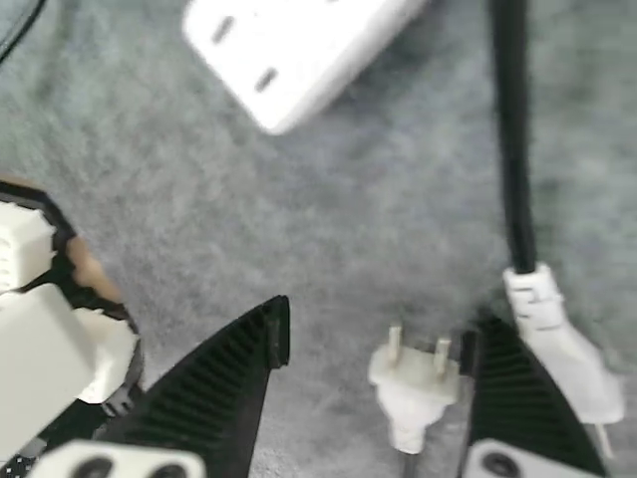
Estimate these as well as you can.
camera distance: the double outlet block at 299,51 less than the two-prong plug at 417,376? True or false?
True
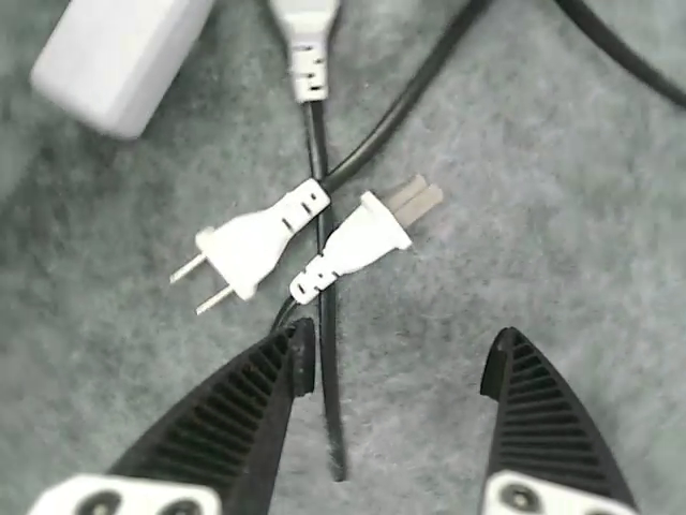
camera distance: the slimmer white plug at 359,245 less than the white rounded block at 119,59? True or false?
False
